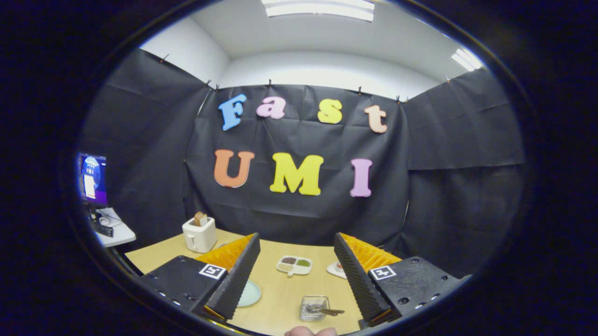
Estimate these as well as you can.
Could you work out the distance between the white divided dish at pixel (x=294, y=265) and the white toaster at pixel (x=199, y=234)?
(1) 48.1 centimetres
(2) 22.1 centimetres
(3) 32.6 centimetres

(1)

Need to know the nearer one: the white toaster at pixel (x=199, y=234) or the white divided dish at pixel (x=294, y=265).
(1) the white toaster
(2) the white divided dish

(1)

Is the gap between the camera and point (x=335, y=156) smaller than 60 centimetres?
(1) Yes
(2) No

(2)

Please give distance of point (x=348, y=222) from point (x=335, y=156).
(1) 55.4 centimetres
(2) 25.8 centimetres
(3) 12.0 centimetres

(1)

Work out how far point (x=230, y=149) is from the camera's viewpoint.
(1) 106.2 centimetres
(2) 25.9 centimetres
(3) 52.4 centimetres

(1)

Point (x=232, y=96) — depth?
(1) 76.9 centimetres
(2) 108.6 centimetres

(2)

